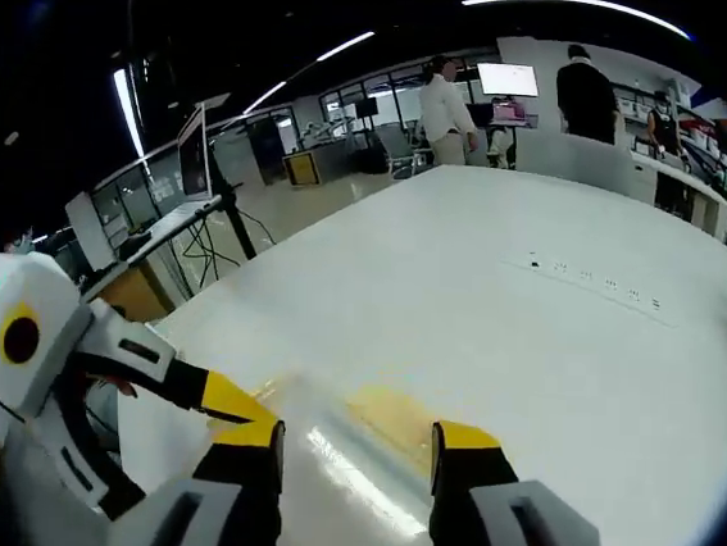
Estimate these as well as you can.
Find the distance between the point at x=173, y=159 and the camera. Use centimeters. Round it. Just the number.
403
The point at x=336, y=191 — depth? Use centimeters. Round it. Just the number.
369
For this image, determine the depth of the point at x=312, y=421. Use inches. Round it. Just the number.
8
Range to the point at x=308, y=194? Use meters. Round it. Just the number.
3.96
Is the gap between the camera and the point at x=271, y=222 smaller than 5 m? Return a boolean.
true
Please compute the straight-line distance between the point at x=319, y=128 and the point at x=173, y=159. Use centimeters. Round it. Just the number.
300
